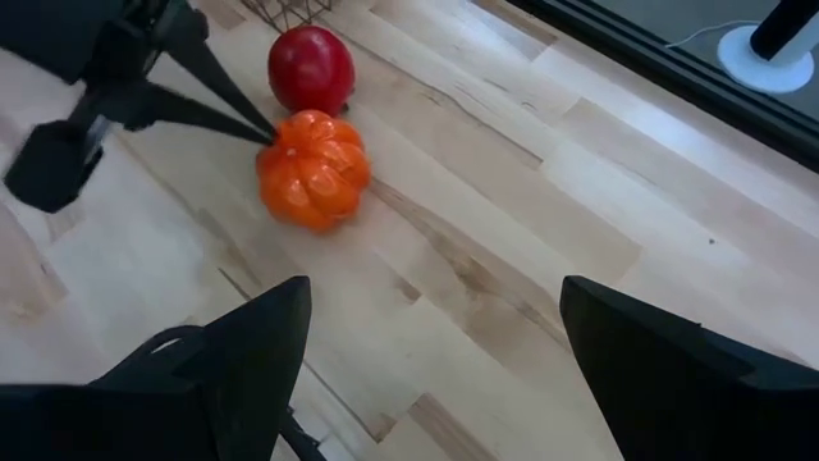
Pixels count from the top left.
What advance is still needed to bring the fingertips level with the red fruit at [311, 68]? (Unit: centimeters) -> 24.1 cm
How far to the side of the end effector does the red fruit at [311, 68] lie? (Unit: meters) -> 0.083 m to the left
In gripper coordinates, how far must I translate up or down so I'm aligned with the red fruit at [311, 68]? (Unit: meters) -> 0.057 m up
